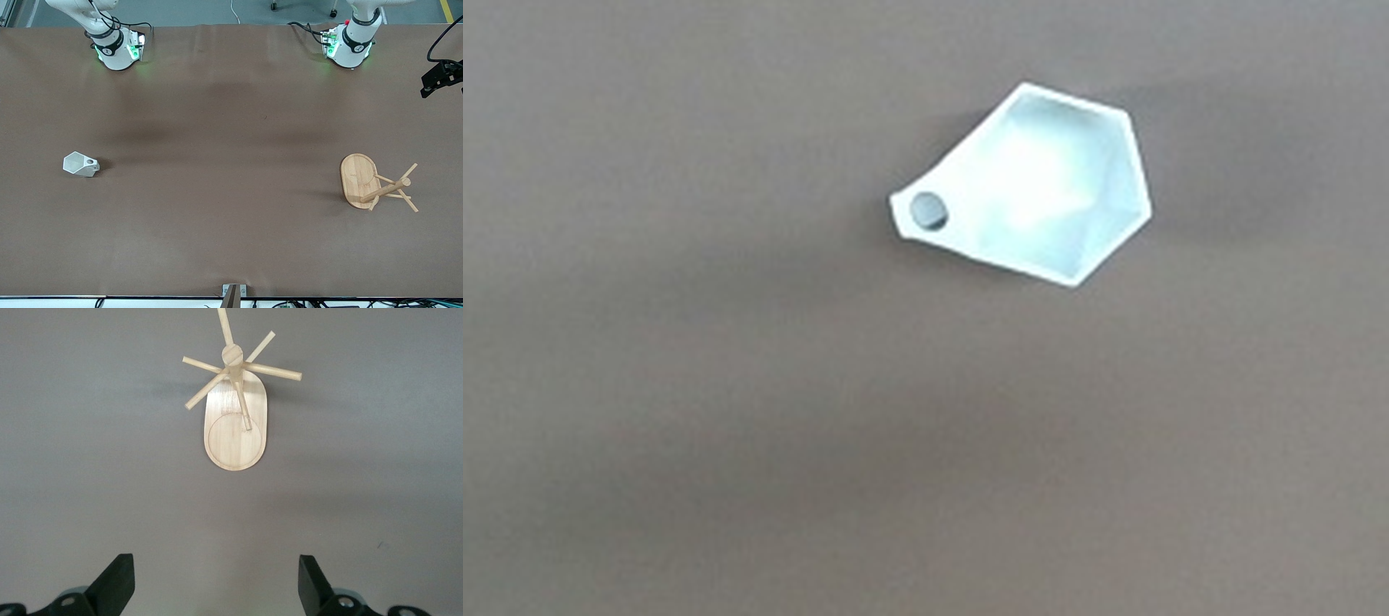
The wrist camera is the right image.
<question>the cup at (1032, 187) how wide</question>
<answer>9.9 cm</answer>
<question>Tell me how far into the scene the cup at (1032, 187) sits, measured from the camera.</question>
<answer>60.7 cm</answer>
